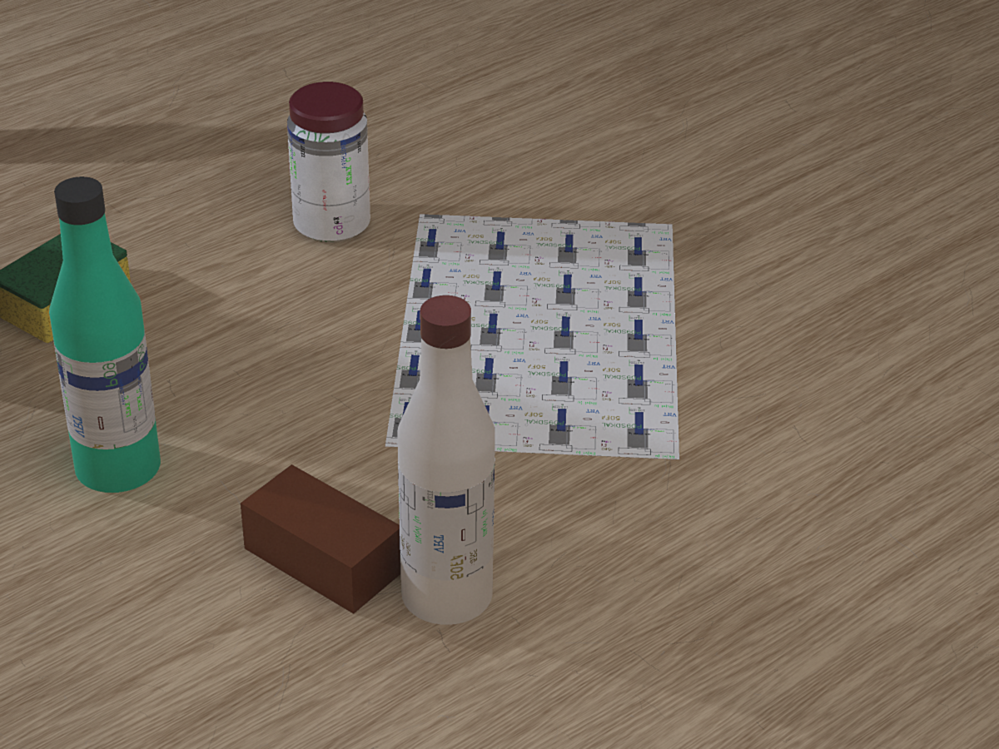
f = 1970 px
distance the point at x=415, y=558 and the jar at pixel x=329, y=161
=> 43 centimeters
The bottle at pixel x=101, y=349 is less than 70 centimeters from camera, true? (yes/no)
=> No
How far into the scene is the point at x=157, y=447, counting from the camera?
=> 138 centimeters
If I'm looking through this camera, how far away is the block at pixel x=321, y=538?
=> 127 centimeters
The point at x=415, y=558 is how far from the camera?
=> 124 centimeters
For this image, determine the depth of the point at x=506, y=342.
=> 150 centimeters
Along the viewing direction, how far away is the point at x=592, y=294?
=> 155 centimeters
Depth order question: does the jar at pixel x=329, y=161 come after the point at x=257, y=695 going away from the camera? (yes/no)
=> Yes
